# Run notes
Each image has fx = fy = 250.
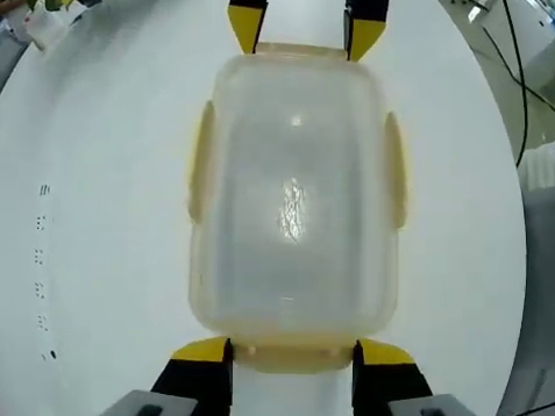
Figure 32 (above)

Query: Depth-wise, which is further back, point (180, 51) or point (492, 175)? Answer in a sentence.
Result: Comparing point (492, 175) and point (180, 51), the more distant object is point (180, 51).
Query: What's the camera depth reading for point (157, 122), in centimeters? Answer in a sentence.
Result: The camera's distance to point (157, 122) comes out to 21.5 centimetres.
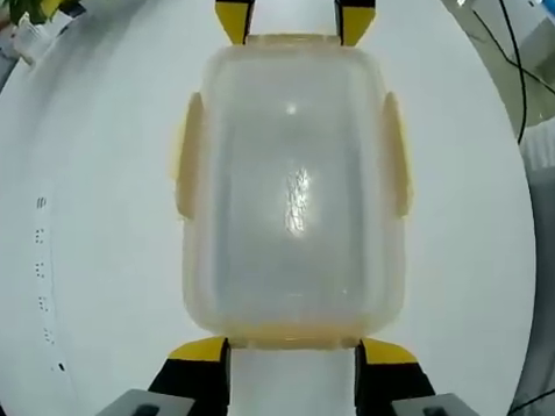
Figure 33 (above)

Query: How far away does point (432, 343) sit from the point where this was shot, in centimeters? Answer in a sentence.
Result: From the viewpoint of this photo, point (432, 343) is 15.6 centimetres away.
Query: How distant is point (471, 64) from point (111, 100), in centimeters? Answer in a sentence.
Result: Taking depth into account, point (111, 100) and point (471, 64) are 45.4 centimetres apart.
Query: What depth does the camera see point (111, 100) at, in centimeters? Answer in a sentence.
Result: Point (111, 100) is at a depth of 22.0 centimetres.
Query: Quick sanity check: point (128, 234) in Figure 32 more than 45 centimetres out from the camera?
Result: No.
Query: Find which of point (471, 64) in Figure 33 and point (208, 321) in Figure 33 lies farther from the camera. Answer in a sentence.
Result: As for point (471, 64) in Figure 33 and point (208, 321) in Figure 33, the farther away is point (471, 64) in Figure 33.
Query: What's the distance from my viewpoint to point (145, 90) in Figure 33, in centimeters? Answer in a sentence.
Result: Point (145, 90) in Figure 33 is at a depth of 21.8 centimetres.
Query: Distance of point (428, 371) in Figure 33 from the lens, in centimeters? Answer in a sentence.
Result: The camera's distance to point (428, 371) in Figure 33 comes out to 15.1 centimetres.
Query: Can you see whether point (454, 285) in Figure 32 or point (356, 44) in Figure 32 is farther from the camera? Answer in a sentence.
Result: Looking at point (454, 285) in Figure 32 and point (356, 44) in Figure 32, the one further back is point (454, 285) in Figure 32.
